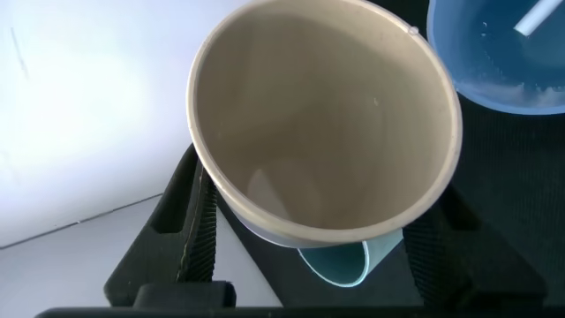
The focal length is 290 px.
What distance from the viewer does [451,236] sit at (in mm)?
76

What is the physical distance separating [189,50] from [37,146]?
0.687 feet

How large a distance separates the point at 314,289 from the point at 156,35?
37.8cm

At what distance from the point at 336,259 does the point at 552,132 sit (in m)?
0.169

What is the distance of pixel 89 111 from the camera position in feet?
1.087

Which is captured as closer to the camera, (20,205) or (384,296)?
(384,296)

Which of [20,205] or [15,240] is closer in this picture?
[20,205]

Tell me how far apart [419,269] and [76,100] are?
36.0 centimetres

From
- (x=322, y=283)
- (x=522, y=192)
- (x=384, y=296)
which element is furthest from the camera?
(x=322, y=283)

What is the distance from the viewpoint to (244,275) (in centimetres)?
50.8

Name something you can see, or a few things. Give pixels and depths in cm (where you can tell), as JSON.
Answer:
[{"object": "cream cup", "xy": [322, 124]}, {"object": "green cup", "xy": [343, 260], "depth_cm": 23.7}]

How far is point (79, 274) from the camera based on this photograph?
0.436 meters

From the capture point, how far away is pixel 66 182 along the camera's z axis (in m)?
0.396

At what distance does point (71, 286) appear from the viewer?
0.423 meters

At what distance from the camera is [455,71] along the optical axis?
0.417 ft

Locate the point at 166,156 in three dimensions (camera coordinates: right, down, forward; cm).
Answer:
(-18.5, -0.2, 47.7)

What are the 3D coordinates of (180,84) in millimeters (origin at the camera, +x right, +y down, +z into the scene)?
(-127, -97, 374)

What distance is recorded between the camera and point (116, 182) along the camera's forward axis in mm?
457
